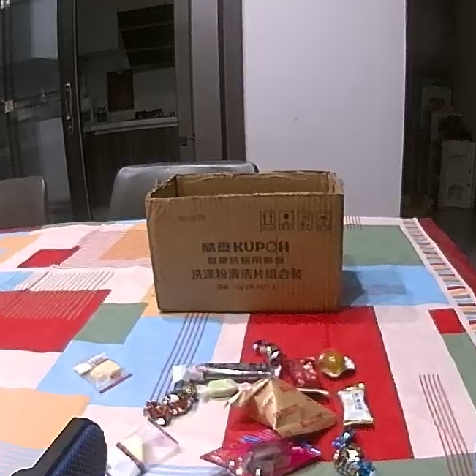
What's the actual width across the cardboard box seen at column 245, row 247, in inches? 9.1
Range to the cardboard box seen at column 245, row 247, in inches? 20.7
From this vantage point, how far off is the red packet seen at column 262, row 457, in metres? 0.321
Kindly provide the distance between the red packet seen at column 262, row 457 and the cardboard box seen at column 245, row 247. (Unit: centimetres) 27.0
